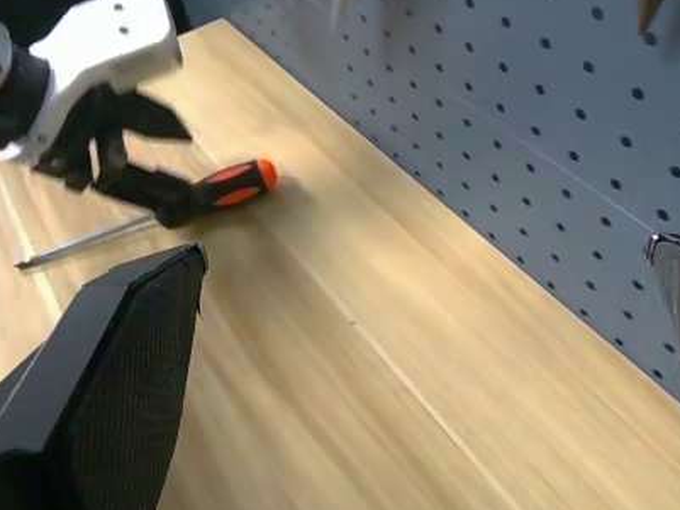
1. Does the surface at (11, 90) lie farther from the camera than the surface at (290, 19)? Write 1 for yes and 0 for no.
0
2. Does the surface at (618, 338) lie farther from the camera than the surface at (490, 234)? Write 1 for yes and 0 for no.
0
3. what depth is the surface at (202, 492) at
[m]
approx. 0.328 metres
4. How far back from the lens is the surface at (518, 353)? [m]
approx. 0.353 metres
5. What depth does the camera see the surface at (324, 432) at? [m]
approx. 0.340 metres
